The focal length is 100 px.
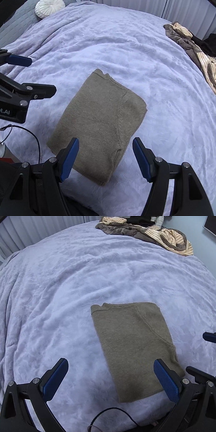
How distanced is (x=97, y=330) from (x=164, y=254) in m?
0.531

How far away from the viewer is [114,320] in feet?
0.966

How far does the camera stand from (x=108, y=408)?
0.208 meters

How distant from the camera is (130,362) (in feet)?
0.803

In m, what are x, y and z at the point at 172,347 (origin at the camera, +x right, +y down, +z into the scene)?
(0.181, 0.065, 0.241)

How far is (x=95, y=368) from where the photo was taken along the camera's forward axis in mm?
259

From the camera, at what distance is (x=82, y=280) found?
37.4 centimetres

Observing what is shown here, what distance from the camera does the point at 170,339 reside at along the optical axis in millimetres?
255

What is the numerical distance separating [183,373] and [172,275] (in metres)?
0.394

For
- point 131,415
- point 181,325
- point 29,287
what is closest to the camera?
point 131,415

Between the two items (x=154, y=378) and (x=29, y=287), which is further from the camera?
(x=29, y=287)

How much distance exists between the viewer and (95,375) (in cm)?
25.1

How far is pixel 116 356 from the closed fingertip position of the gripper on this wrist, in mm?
132

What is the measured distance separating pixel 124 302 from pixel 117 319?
0.223 feet

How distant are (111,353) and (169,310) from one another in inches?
9.35

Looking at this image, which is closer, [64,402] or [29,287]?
[64,402]

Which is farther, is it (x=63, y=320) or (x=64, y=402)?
(x=63, y=320)

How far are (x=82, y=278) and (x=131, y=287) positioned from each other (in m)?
0.196

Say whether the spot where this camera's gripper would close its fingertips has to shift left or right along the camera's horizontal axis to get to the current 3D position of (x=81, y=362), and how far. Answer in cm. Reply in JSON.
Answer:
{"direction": "left", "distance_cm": 7.9}

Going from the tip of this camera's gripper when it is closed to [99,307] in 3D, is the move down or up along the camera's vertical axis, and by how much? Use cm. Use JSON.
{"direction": "up", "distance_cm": 9.2}

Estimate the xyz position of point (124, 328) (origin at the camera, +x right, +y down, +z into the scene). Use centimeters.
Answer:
(4.5, 1.4, 28.1)

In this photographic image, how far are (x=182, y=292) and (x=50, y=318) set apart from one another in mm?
516

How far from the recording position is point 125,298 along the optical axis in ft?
1.098

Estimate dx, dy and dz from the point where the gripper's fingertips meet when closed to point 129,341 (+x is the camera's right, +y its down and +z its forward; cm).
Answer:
(5.4, 0.7, 13.7)

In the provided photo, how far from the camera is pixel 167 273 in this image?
35.8 centimetres

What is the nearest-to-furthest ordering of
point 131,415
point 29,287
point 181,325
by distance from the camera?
1. point 131,415
2. point 181,325
3. point 29,287

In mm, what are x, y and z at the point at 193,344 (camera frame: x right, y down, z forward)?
(280, 64, 244)
